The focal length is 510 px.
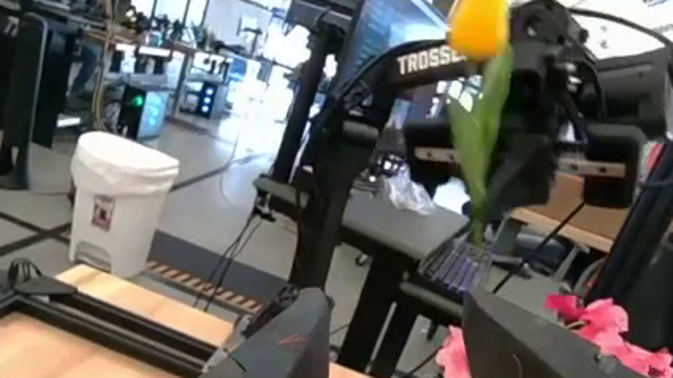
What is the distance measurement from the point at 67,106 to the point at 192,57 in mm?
1364

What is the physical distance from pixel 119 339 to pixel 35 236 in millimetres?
2422

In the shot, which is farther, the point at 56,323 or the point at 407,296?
the point at 407,296

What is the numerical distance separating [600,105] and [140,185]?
231.5 cm

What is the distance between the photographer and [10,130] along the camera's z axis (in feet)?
10.53

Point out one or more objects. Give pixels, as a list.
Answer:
- yellow tulip (479, 18)

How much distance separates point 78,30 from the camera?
422.5 centimetres

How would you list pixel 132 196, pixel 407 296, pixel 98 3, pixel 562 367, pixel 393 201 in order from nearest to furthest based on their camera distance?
1. pixel 562 367
2. pixel 407 296
3. pixel 393 201
4. pixel 132 196
5. pixel 98 3

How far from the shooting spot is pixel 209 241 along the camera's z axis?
10.775ft

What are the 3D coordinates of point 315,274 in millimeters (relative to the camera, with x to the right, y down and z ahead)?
(-26, 110, 651)

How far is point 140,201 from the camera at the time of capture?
97.61 inches

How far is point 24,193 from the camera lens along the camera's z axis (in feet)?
10.47

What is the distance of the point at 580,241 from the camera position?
235.9 centimetres

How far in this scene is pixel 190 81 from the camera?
559.2 centimetres

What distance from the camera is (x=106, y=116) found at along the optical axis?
16.106 ft

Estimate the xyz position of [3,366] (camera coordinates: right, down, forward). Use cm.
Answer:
(-40.7, 21.7, 61.6)

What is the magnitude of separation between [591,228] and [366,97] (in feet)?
7.04

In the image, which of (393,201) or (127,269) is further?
(127,269)
